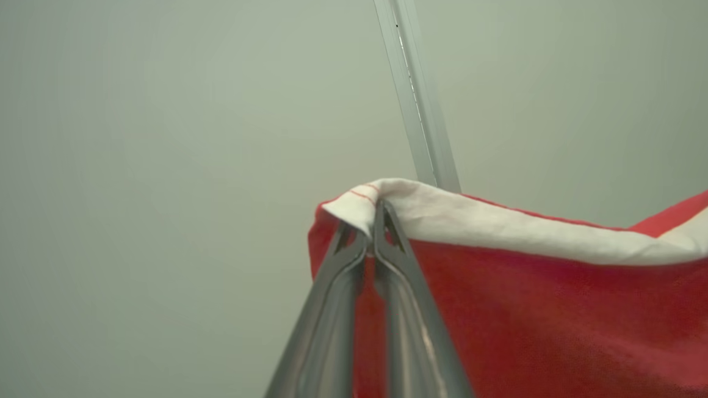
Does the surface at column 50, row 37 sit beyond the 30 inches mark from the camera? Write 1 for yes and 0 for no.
0

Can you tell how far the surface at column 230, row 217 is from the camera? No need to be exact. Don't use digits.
Sixteen inches

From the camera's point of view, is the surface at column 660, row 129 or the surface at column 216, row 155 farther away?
The surface at column 660, row 129

